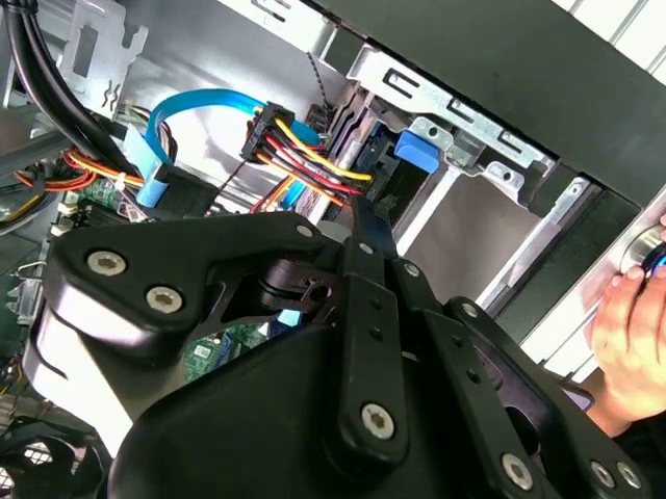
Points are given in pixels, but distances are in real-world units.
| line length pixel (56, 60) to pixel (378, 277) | 280 millimeters |
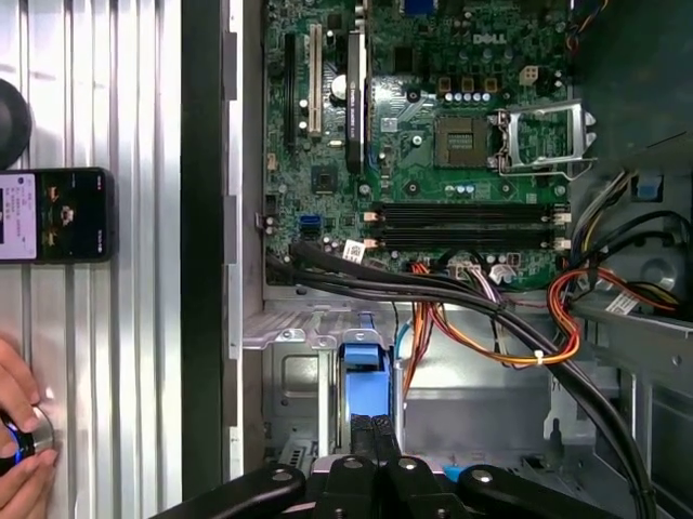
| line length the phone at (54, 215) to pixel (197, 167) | 245 millimeters |
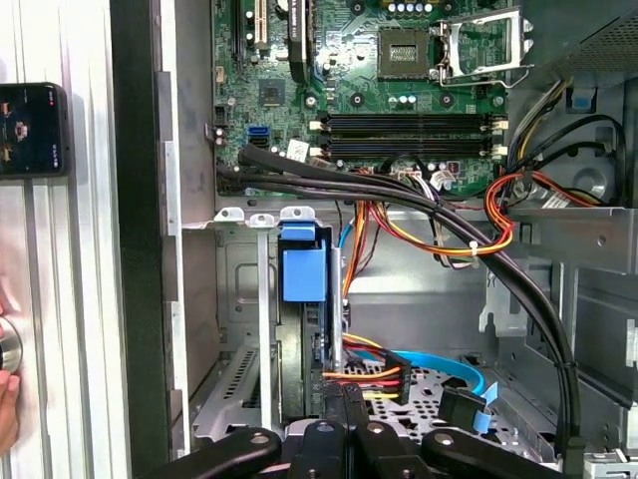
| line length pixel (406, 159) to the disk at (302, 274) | 170 millimeters |
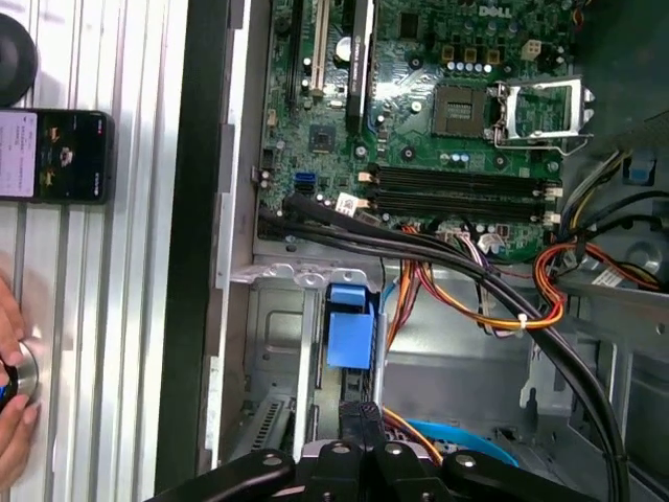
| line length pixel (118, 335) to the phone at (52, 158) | 162 millimeters |
